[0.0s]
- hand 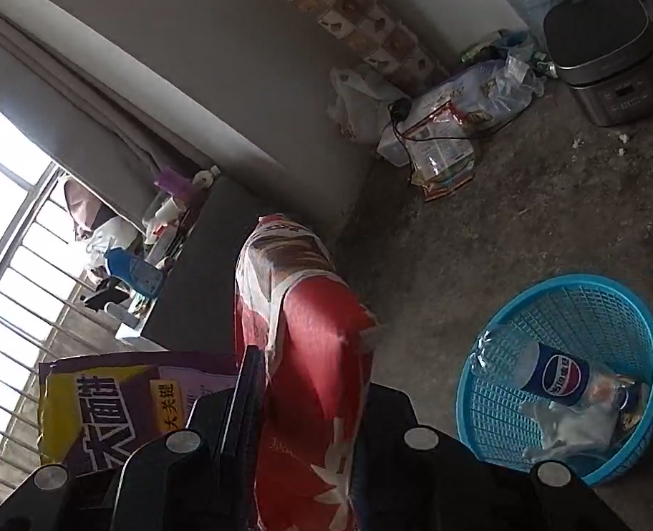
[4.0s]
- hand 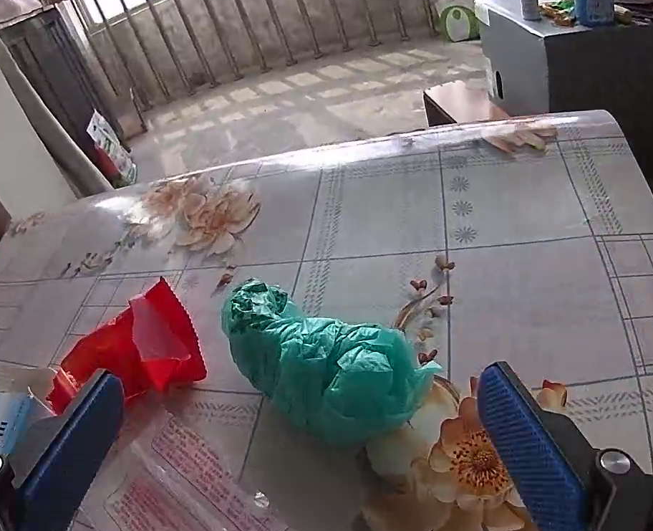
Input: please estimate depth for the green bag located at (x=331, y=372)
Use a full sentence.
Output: The green bag located at (x=331, y=372) sits 0.2m from the camera.
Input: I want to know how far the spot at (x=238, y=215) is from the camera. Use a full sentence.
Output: The estimated depth of the spot at (x=238, y=215) from the camera is 0.4m.
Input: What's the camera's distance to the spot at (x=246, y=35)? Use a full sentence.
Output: The estimated depth of the spot at (x=246, y=35) from the camera is 2.1m.
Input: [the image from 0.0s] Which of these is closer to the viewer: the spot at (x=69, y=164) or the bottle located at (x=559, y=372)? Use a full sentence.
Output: The spot at (x=69, y=164) and the bottle located at (x=559, y=372) differ in depth, and the closer of them is the bottle located at (x=559, y=372).
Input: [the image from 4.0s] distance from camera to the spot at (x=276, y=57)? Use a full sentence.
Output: Along the camera's viewing axis, the spot at (x=276, y=57) is 2.2m out.
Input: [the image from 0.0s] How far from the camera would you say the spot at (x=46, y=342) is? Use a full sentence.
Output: From where the picture was taken, the spot at (x=46, y=342) is about 2.2m away.
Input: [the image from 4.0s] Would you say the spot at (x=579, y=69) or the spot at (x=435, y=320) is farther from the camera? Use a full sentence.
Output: Of the two, the spot at (x=579, y=69) and the spot at (x=435, y=320), the farther is the spot at (x=579, y=69).
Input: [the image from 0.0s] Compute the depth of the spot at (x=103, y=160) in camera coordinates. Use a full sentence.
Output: The distance from the camera to the spot at (x=103, y=160) is 1.4m.
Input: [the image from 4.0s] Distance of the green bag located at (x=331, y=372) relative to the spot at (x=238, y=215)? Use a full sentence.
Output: distance from the spot at (x=238, y=215) to the green bag located at (x=331, y=372) is roughly 0.2m
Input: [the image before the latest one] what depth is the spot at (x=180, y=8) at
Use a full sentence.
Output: Seen from the camera, the spot at (x=180, y=8) lies at a depth of 1.2m.
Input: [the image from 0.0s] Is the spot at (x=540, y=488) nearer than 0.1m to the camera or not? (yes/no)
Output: yes
